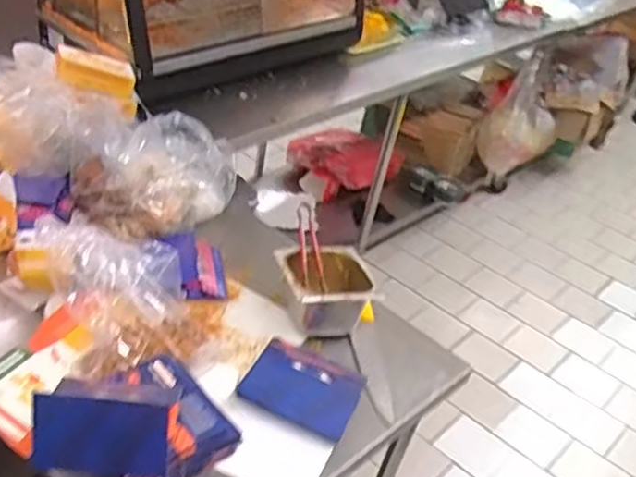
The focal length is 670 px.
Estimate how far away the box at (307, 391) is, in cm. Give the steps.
Endpoints: (253, 363), (353, 414)
Real size ≈ 18.2 cm
Apparent size = √((353 - 253)² + (414 - 363)²) = 112 px
Depth = focal length × real size / apparent size = 670 × 18.2 / 112 = 108.9 cm
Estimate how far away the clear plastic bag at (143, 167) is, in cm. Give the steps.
Endpoints: (70, 175), (236, 175)
Real size ≈ 34.2 cm
Apparent size = 236 - 70 = 166 px
Depth = focal length × real size / apparent size = 670 × 34.2 / 166 = 138.0 cm
